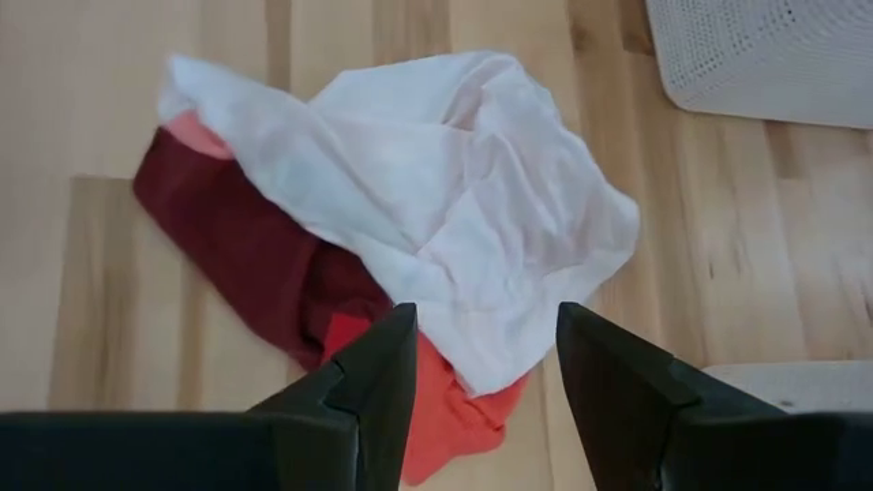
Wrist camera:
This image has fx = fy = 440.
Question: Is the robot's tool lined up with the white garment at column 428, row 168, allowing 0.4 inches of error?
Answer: no

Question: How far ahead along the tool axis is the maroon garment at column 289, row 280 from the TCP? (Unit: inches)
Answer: approximately 2.9 inches

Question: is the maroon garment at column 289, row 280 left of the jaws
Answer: yes

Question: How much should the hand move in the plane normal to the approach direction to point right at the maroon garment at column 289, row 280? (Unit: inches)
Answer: 2.9 inches to the left, 0.9 inches down

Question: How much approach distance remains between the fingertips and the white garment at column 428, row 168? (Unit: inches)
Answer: approximately 5.1 inches

